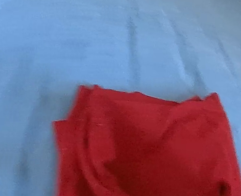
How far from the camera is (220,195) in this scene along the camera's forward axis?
271mm

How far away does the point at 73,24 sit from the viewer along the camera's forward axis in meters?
0.427

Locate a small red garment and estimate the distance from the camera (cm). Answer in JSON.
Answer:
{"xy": [146, 159], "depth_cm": 27.9}

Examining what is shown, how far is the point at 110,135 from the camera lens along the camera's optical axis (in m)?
0.285

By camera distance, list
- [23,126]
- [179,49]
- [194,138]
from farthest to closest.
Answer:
[179,49] → [194,138] → [23,126]

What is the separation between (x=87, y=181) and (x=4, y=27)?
0.953 ft

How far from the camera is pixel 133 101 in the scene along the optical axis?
333 millimetres

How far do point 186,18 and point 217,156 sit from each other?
39.4 centimetres

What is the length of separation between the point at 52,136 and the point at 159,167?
128mm

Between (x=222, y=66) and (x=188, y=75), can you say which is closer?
(x=188, y=75)

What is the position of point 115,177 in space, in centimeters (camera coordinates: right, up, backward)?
(-0.5, -8.3, -25.3)

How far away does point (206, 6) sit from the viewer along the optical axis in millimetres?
710

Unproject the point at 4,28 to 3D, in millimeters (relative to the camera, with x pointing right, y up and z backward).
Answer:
(-183, 125, -372)

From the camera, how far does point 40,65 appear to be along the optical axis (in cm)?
33.6

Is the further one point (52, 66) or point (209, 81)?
point (209, 81)

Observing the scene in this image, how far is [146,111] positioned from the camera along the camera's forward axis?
1.074 feet

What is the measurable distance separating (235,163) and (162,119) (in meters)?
0.122

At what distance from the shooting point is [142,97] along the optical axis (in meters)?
0.348
